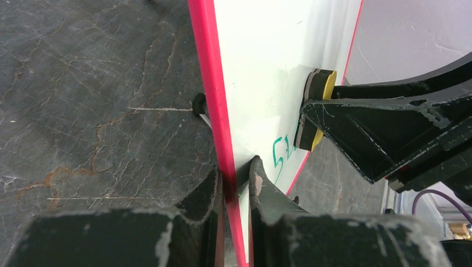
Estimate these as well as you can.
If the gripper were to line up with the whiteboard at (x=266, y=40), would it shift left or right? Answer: right
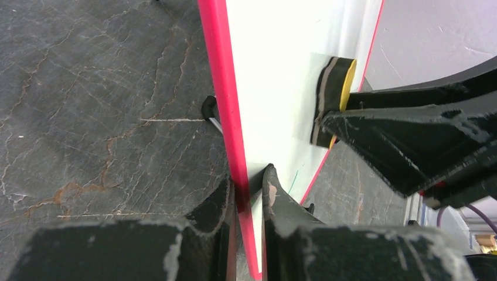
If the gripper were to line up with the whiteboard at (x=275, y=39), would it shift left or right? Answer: right
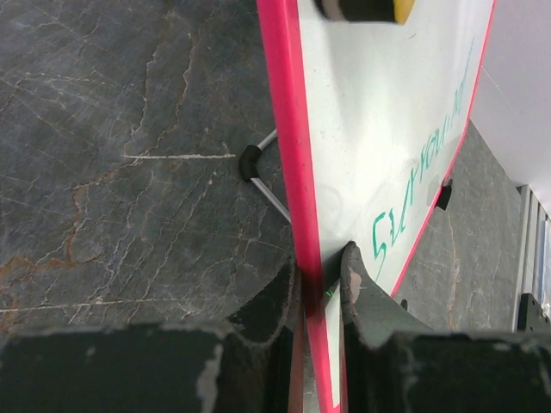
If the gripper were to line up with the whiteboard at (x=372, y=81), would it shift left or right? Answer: right
